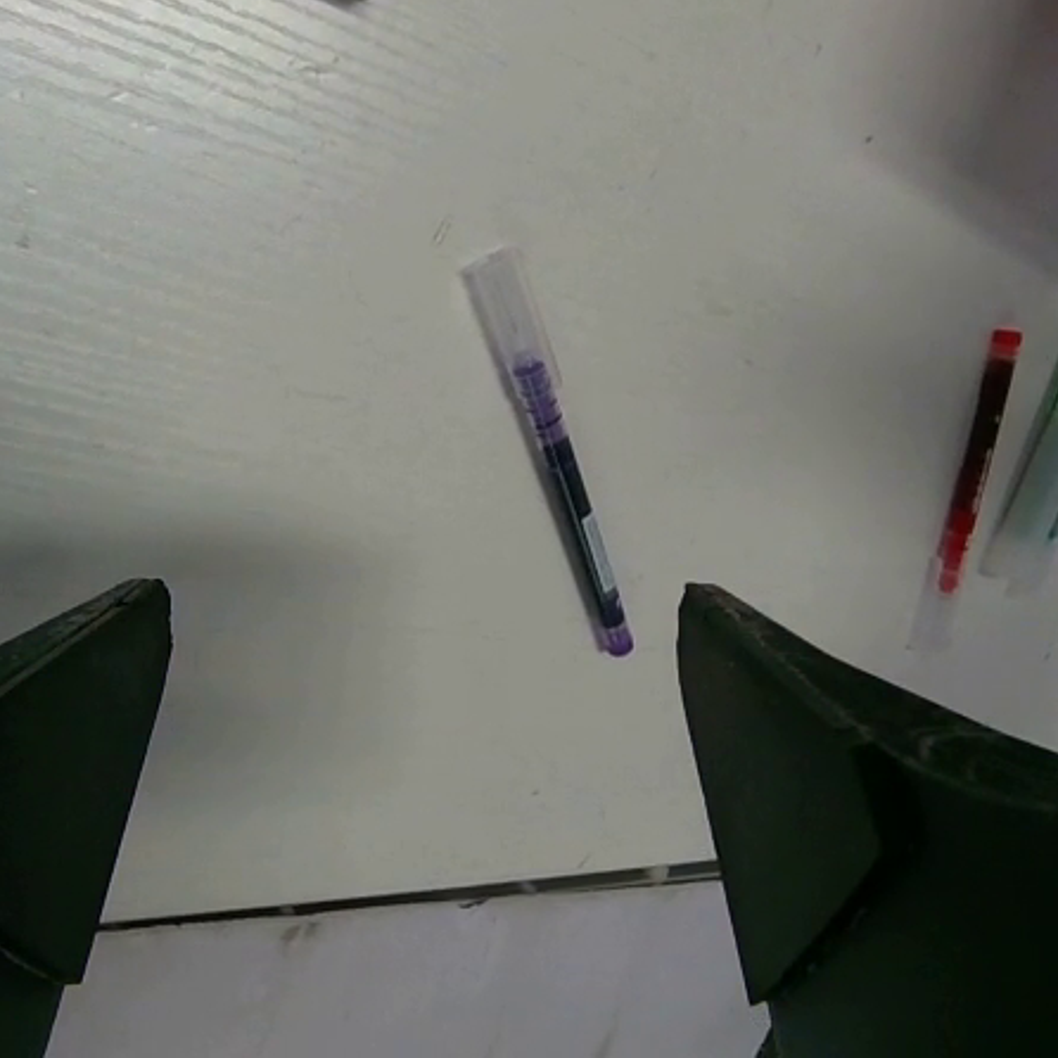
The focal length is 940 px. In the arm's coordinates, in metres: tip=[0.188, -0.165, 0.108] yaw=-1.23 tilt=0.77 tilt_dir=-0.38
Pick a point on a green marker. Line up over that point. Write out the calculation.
Green marker: pixel (1042, 506)
Spot straight below the gripper: (221, 455)
Gap right in the picture ≈ 0.363 m
Gap up in the picture ≈ -0.077 m
Picture right, in the arm's axes = (cos(yaw), sin(yaw)) = (cos(-1.23), sin(-1.23)) = (0.334, -0.942)
Picture up, in the arm's axes = (-sin(yaw), cos(yaw)) = (0.942, 0.334)
Move = gap right * picture right + gap up * picture up = 0.363 * (0.334, -0.942) + (-0.077) * (0.942, 0.334) = (0.049, -0.368) m
Goal = tip + move = (0.188, -0.165) + (0.049, -0.368) = (0.237, -0.533) m
Distance to move = sqrt(0.049^2 + (-0.368)^2) = 0.371 m
Lined up already (within 0.02 m)? 0.371 >= 0.02, so no
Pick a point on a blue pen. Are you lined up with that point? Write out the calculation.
Blue pen: pixel (499, 285)
Spot straight below the gripper: (221, 455)
Gap right in the picture ≈ 0.077 m
Gap up in the picture ≈ 0.036 m
Picture right, in the arm's axes = (cos(yaw), sin(yaw)) = (cos(-1.23), sin(-1.23)) = (0.334, -0.942)
Picture up, in the arm's axes = (-sin(yaw), cos(yaw)) = (0.942, 0.334)
Move = gap right * picture right + gap up * picture up = 0.077 * (0.334, -0.942) + 0.036 * (0.942, 0.334) = (0.060, -0.061) m
Goal = tip + move = (0.188, -0.165) + (0.060, -0.061) = (0.248, -0.226) m
Distance to move = sqrt(0.060^2 + (-0.061)^2) = 0.086 m
Lined up (within 0.02 m)? 0.086 >= 0.02, so no
